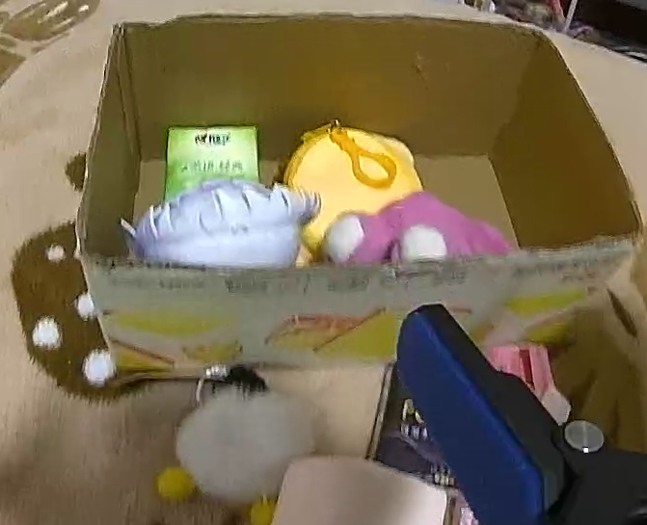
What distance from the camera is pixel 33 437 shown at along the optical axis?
26.0 cm

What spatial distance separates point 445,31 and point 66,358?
26.8 cm

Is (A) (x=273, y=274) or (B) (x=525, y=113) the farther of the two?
(B) (x=525, y=113)

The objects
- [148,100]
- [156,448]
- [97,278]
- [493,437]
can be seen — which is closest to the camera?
[493,437]

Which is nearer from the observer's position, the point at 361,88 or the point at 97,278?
the point at 97,278

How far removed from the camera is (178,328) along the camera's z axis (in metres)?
0.248

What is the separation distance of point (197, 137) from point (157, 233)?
128 millimetres

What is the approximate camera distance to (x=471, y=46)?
1.044 ft

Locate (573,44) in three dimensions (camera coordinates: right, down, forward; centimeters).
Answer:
(26.6, -20.0, 54.1)

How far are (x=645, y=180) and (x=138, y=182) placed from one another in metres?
0.386

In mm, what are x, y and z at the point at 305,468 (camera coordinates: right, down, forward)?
(-3, 83, 231)

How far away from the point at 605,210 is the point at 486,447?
0.752 feet

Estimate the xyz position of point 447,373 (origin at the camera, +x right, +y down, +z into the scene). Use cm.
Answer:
(2.2, 2.0, 10.2)

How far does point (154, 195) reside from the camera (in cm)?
34.5

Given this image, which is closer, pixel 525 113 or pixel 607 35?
pixel 525 113

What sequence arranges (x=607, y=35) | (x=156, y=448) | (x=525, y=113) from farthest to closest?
1. (x=607, y=35)
2. (x=525, y=113)
3. (x=156, y=448)

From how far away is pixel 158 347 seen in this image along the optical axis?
0.266 metres

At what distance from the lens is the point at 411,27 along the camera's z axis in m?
0.302

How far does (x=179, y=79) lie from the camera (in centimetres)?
30.5

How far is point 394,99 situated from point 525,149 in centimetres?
9.0

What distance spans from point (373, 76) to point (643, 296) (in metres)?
0.237

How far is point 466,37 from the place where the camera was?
0.313 metres

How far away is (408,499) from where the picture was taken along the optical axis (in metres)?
0.234
